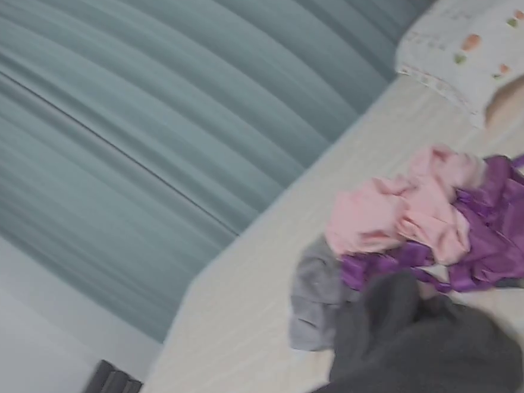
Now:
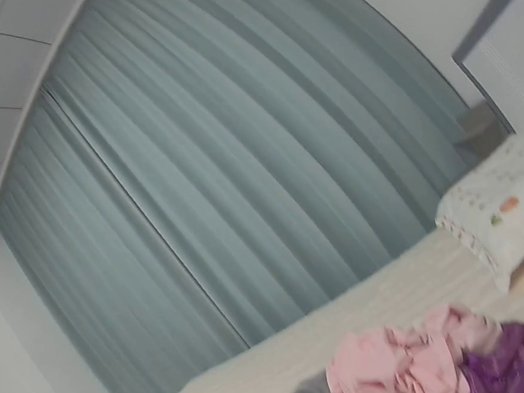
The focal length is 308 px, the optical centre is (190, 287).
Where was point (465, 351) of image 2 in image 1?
[456, 188]
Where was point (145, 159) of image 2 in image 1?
[79, 76]
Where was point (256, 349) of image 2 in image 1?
[246, 235]
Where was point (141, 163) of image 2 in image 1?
[76, 82]
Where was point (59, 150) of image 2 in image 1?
out of view
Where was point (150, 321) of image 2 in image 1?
[135, 236]
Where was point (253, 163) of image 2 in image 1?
[194, 47]
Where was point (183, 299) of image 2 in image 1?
[161, 205]
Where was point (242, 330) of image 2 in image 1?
[226, 220]
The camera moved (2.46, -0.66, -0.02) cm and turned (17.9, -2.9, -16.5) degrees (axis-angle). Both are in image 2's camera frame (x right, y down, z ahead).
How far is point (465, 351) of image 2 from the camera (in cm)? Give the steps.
Match in image 1: (456, 188)
Lens distortion: too large to triangulate
Estimated depth: about 32.2 cm
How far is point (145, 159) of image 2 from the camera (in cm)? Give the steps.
Match in image 1: (79, 76)
Lens distortion: too large to triangulate
Estimated depth: about 183.2 cm
